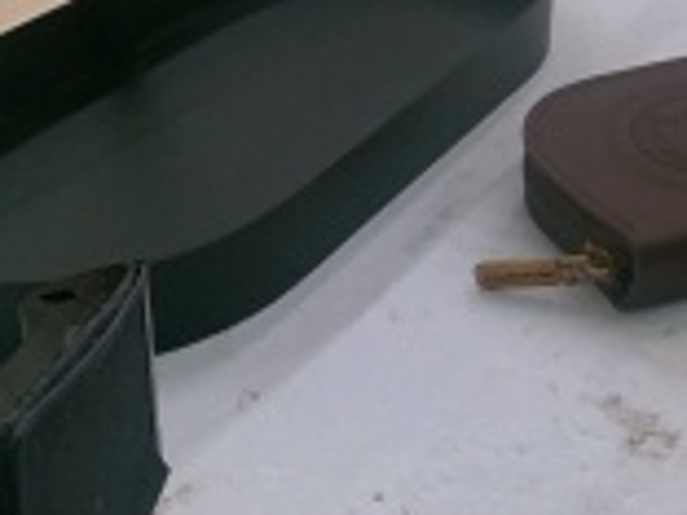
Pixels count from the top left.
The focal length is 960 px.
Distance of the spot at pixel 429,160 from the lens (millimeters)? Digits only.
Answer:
321
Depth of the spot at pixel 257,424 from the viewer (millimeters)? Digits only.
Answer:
235
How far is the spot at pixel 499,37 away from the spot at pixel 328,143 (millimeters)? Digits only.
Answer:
70
